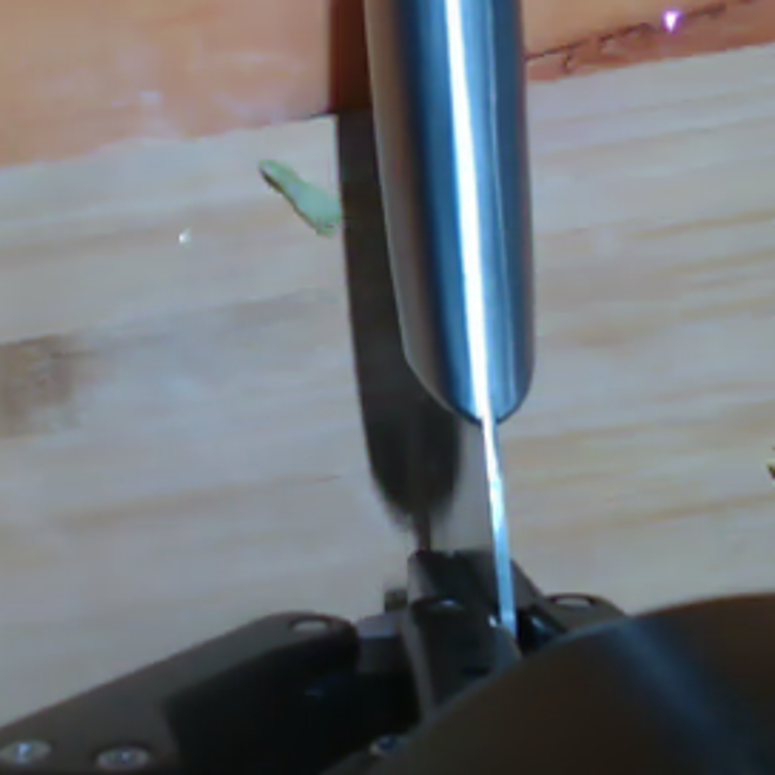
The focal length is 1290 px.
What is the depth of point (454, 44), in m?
0.17
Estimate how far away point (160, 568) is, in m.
0.20
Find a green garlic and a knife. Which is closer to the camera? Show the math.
Green garlic: at (300, 200), depth ~ 21.5 cm
Knife: at (445, 112), depth ~ 17.0 cm
Depths: 17.0 < 21.5
Answer: knife
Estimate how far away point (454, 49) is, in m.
0.17
